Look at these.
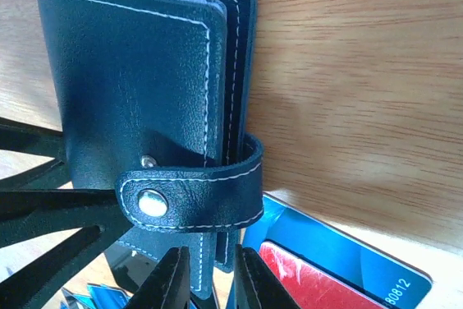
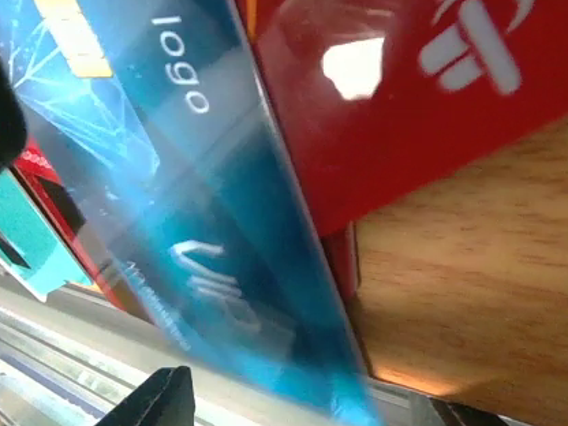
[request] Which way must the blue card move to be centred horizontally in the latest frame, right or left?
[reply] right
